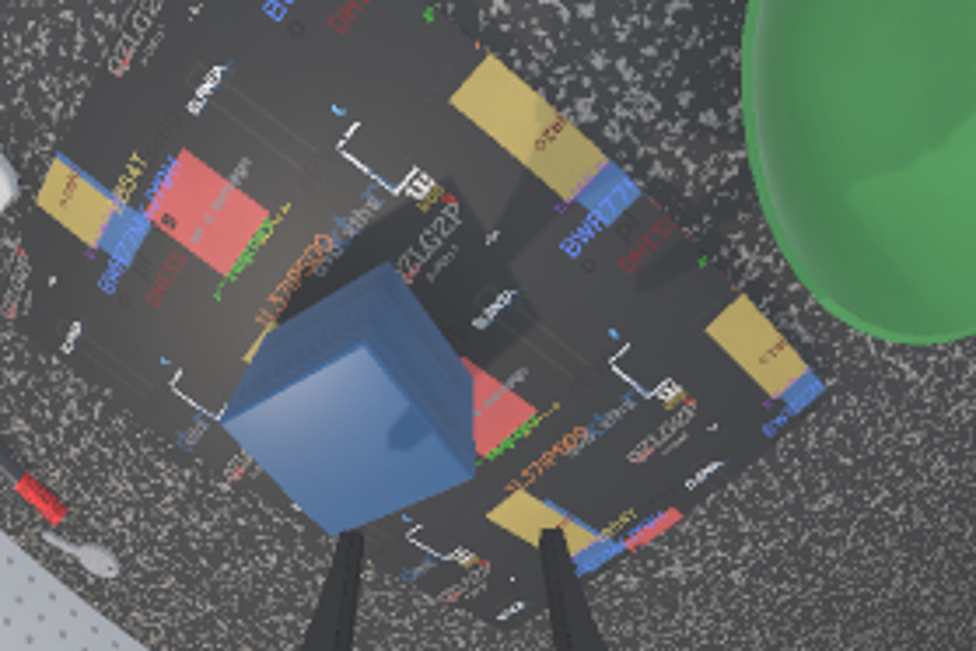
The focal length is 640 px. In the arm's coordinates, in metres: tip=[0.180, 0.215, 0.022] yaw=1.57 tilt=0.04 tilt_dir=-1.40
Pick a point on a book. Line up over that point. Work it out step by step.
Book: at (421, 166)
Where the gripper would land: (453, 475)
Error right in the image: about -0.010 m
Error up in the image: about 0.065 m
Image right, in the arm's axes = (cos(yaw), sin(yaw)) = (cos(1.57), sin(1.57)) = (0.001, 1.000)
Image up, in the arm's axes = (-sin(yaw), cos(yaw)) = (-1.000, 0.001)
Move = error right * image right + error up * image up = -0.010 * (0.001, 1.000) + 0.065 * (-1.000, 0.001) = (-0.065, -0.010) m
Goal = tip + move = (0.180, 0.215) + (-0.065, -0.010) = (0.115, 0.205) m
Length of the move = sqrt((-0.065)^2 + (-0.010)^2) = 0.066 m
Lined up before the move (within 0.02 m)? 0.066 >= 0.02, so no
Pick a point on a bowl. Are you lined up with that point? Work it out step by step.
Bowl: at (932, 75)
Where the gripper would land: (453, 475)
Error right in the image: about 0.149 m
Error up in the image: about 0.102 m
Image right, in the arm's axes = (cos(yaw), sin(yaw)) = (cos(1.57), sin(1.57)) = (0.001, 1.000)
Image up, in the arm's axes = (-sin(yaw), cos(yaw)) = (-1.000, 0.001)
Move = error right * image right + error up * image up = 0.149 * (0.001, 1.000) + 0.102 * (-1.000, 0.001) = (-0.102, 0.149) m
Goal = tip + move = (0.180, 0.215) + (-0.102, 0.149) = (0.078, 0.364) m
Length of the move = sqrt((-0.102)^2 + 0.149^2) = 0.181 m
Lined up (within 0.02 m)? 0.181 >= 0.02, so no
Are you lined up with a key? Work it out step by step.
Key: at (89, 554)
Where the gripper would land: (453, 475)
Error right in the image: about -0.181 m
Error up in the image: about -0.117 m
Image right, in the arm's axes = (cos(yaw), sin(yaw)) = (cos(1.57), sin(1.57)) = (0.001, 1.000)
Image up, in the arm's axes = (-sin(yaw), cos(yaw)) = (-1.000, 0.001)
Move = error right * image right + error up * image up = -0.181 * (0.001, 1.000) + (-0.117) * (-1.000, 0.001) = (0.117, -0.181) m
Goal = tip + move = (0.180, 0.215) + (0.117, -0.181) = (0.297, 0.034) m
Length of the move = sqrt(0.117^2 + (-0.181)^2) = 0.216 m
Lined up (within 0.02 m)? 0.216 >= 0.02, so no
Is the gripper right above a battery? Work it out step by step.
Battery: at (26, 484)
Where the gripper would land: (453, 475)
Error right in the image: about -0.195 m
Error up in the image: about -0.068 m
Image right, in the arm's axes = (cos(yaw), sin(yaw)) = (cos(1.57), sin(1.57)) = (0.001, 1.000)
Image up, in the arm's axes = (-sin(yaw), cos(yaw)) = (-1.000, 0.001)
Move = error right * image right + error up * image up = -0.195 * (0.001, 1.000) + (-0.068) * (-1.000, 0.001) = (0.068, -0.195) m
Goal = tip + move = (0.180, 0.215) + (0.068, -0.195) = (0.248, 0.020) m
Length of the move = sqrt(0.068^2 + (-0.195)^2) = 0.207 m
Lined up (within 0.02 m)? 0.207 >= 0.02, so no
